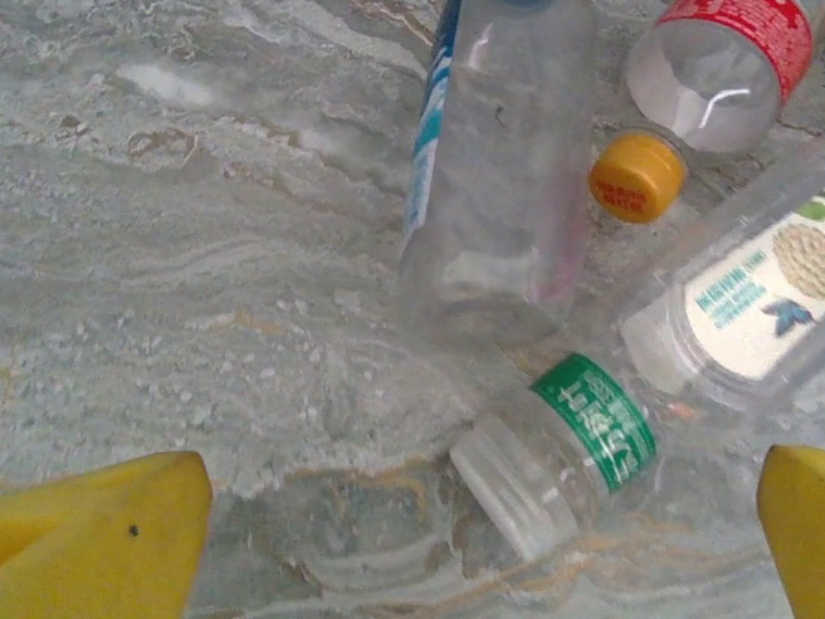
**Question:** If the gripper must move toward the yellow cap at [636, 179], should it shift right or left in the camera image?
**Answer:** Right

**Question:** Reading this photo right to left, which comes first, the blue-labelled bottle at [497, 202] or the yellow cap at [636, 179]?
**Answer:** The yellow cap

